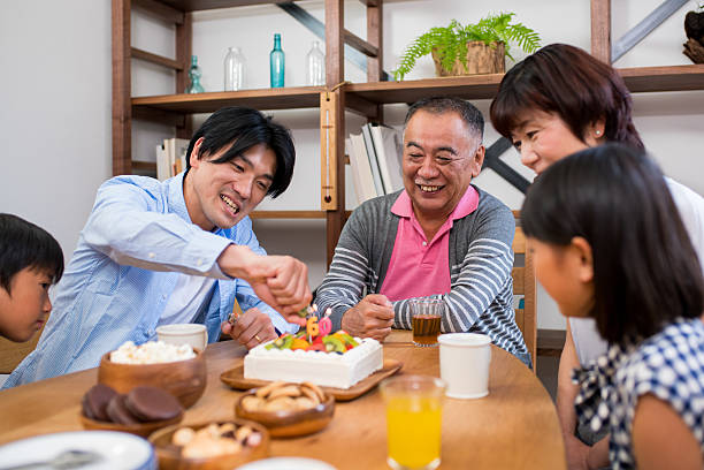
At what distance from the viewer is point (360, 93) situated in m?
2.95

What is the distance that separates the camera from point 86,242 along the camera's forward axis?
161 cm

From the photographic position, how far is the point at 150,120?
3.34 metres

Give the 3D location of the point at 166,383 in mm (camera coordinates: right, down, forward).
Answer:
(-294, 234, 998)

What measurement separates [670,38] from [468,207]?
1.45 meters

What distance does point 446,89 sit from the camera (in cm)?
284

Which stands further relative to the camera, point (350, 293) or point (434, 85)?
point (434, 85)

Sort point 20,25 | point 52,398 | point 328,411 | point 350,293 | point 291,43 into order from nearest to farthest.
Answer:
1. point 328,411
2. point 52,398
3. point 350,293
4. point 20,25
5. point 291,43

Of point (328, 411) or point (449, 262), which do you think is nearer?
point (328, 411)

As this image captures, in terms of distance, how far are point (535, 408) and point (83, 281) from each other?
118 cm

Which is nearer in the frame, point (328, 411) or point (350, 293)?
point (328, 411)

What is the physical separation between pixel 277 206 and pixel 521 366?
2.18 metres

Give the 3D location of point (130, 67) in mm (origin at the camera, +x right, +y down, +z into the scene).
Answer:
(-1116, -843, 3174)

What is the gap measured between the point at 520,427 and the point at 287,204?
8.20 ft

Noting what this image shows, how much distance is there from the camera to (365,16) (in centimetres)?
318

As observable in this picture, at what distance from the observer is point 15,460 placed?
0.75 m

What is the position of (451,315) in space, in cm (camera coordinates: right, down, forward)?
(28, 22, 175)

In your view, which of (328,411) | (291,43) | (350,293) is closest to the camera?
(328,411)

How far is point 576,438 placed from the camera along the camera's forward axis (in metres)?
1.37

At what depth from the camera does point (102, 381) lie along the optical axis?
39.8 inches

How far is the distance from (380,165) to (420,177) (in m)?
0.82

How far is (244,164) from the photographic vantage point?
1855 mm

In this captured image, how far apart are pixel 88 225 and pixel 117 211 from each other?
17 centimetres
